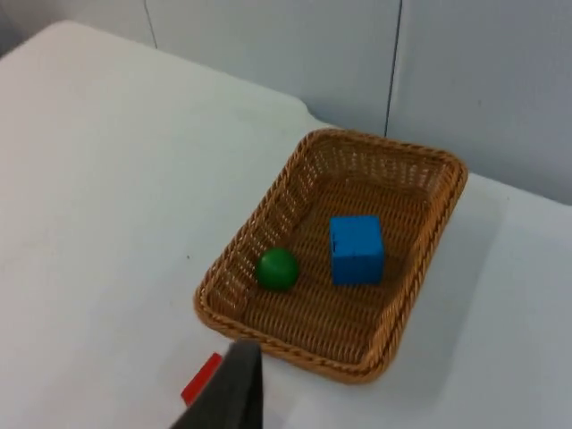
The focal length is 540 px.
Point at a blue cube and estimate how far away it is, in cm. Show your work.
Position in the image: (356, 241)
Edge pixels: (357, 216), (357, 283)
Span in the image = 283 − 216 = 67 px
True span ≈ 6.9 cm
Distance from the camera = focal length × true span ÷ span in the image = 540 × 6.9 ÷ 67 = 55.6 cm
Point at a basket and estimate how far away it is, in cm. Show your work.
Position in the image: (340, 332)
Edge pixels: (254, 210), (422, 279)
Span in the image = √((422 − 254)² + (279 − 210)²) = 182 px
True span ≈ 18.6 cm
Distance from the camera = focal length × true span ÷ span in the image = 540 × 18.6 ÷ 182 = 55.2 cm
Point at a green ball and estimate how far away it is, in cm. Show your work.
Position in the image: (277, 265)
Edge pixels: (256, 269), (298, 269)
Span in the image = 298 − 256 = 42 px
True span ≈ 4.3 cm
Distance from the camera = focal length × true span ÷ span in the image = 540 × 4.3 ÷ 42 = 55.3 cm
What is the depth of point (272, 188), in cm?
59.7
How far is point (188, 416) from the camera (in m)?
0.084
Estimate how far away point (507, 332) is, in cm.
53.7
